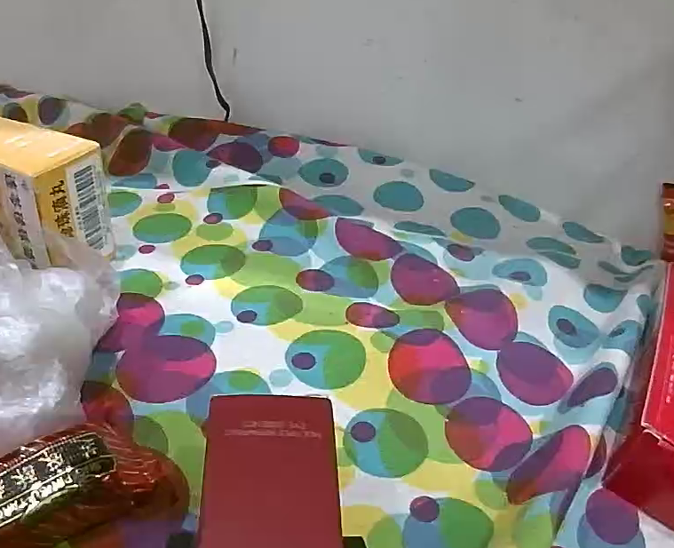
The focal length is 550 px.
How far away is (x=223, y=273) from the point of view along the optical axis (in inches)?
7.97

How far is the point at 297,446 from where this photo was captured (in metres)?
0.111

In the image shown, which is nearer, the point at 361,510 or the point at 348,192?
the point at 361,510

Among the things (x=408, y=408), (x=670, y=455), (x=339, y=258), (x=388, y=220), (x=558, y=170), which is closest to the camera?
(x=670, y=455)

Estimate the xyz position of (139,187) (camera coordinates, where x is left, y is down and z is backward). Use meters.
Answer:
(0.092, -0.045, -0.250)

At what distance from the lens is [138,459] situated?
12.0 centimetres

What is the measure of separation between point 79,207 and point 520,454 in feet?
0.548

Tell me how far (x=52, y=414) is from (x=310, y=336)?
0.281ft

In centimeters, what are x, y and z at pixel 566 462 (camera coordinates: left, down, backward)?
(-6.2, 4.6, -12.9)

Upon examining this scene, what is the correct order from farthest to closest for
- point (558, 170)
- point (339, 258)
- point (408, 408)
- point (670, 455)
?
point (558, 170) > point (339, 258) > point (408, 408) > point (670, 455)

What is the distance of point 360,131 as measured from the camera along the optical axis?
11.33 inches

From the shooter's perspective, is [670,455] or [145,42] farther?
[145,42]

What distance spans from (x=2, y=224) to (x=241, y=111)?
0.152 m

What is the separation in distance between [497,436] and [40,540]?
0.131 metres

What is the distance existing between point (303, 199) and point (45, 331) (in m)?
0.128

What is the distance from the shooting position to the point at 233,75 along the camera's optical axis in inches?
11.22

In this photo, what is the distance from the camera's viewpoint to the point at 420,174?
0.279 metres

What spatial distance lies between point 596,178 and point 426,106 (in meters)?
0.095

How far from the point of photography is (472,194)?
274 millimetres

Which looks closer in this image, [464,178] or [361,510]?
[361,510]

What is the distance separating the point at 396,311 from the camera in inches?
7.60

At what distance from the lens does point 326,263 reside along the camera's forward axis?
212mm

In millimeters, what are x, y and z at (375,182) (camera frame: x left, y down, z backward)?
(-19, -46, -272)
